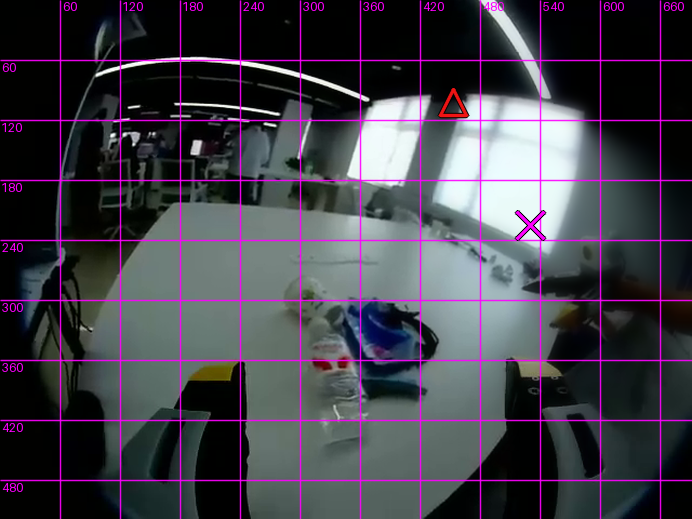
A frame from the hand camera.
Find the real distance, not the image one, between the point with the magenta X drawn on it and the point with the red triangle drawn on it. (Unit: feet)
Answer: 6.9 feet.
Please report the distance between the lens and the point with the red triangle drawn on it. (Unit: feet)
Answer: 8.4 feet.
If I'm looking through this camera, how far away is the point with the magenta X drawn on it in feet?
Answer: 6.5 feet.
